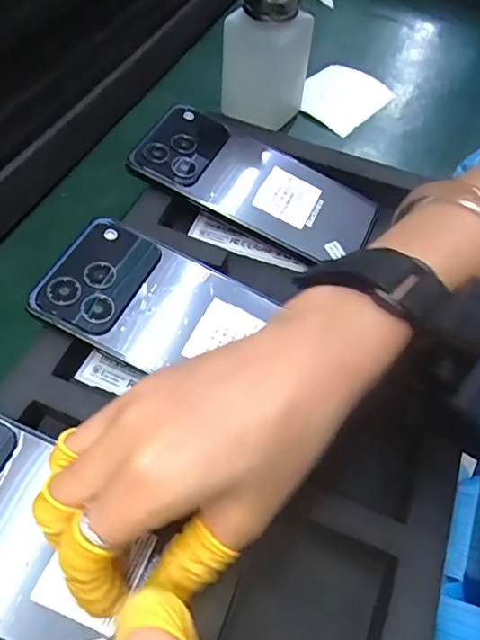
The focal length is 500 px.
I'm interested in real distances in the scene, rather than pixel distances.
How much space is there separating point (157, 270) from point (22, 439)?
113 mm

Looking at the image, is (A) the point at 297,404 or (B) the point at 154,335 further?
(B) the point at 154,335

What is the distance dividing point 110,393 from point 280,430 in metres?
0.132

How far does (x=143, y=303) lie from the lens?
0.896ft

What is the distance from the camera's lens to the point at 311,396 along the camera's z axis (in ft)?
0.574

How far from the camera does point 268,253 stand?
32.7 cm

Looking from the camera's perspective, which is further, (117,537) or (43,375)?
(43,375)

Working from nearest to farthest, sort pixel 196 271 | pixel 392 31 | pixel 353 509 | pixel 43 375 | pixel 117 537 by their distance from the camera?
1. pixel 117 537
2. pixel 353 509
3. pixel 43 375
4. pixel 196 271
5. pixel 392 31

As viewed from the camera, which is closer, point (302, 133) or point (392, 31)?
point (302, 133)

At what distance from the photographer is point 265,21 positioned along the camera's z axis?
0.344 metres

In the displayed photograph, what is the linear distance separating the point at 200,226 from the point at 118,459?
205 mm

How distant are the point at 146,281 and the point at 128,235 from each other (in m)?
0.030

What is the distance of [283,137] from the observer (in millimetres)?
362

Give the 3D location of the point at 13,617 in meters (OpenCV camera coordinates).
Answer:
(-0.088, 0.116, 0.195)

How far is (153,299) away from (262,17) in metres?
0.216

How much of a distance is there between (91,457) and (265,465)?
61 mm

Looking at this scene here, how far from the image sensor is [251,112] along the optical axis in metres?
0.405

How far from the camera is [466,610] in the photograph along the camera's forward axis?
0.205m

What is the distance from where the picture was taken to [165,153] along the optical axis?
12.77 inches

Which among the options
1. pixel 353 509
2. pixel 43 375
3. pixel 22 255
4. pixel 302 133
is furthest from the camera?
pixel 302 133

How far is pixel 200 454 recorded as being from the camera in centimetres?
16.1

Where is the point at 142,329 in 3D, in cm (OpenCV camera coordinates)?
(-5.1, 0.5, 26.4)

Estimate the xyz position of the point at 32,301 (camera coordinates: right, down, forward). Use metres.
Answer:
(-0.107, -0.010, 0.259)
